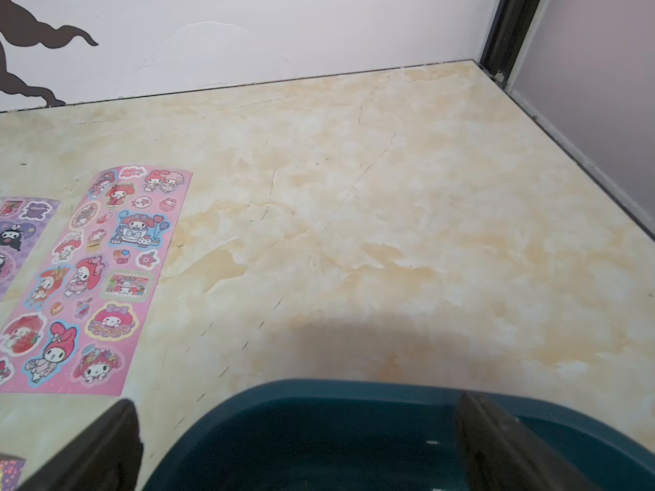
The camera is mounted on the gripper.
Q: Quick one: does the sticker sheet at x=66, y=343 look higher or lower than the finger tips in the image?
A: Higher.
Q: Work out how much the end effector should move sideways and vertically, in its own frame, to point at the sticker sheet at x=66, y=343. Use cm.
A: Left 13.6 centimeters, then down 5.4 centimeters.
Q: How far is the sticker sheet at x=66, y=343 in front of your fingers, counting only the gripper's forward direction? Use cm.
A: 7.9 centimeters.
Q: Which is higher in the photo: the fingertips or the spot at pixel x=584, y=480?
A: The fingertips.
